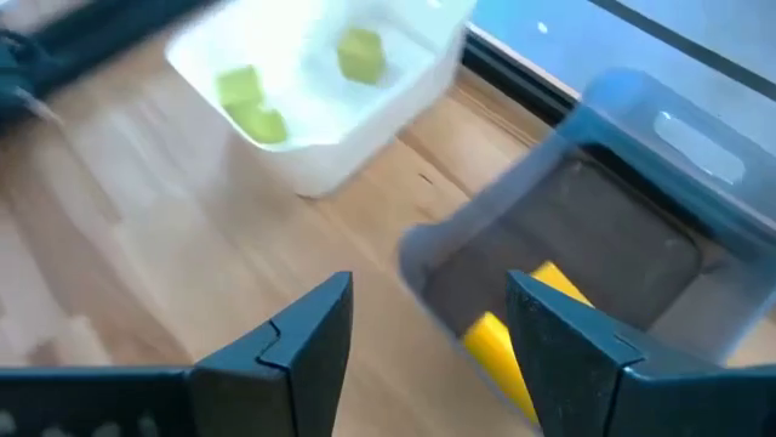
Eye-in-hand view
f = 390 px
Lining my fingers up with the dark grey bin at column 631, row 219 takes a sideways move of 17 centimetres to the right.
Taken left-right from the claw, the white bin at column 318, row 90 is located 8 centimetres to the left.
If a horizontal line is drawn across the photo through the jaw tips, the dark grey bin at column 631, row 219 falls above it.
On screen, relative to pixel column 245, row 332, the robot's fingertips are higher.
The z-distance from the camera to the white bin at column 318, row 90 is 36 centimetres.
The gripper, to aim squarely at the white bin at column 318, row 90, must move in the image up.
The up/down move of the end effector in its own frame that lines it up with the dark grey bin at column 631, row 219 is 5 centimetres down.
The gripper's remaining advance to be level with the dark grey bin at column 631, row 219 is 18 centimetres.
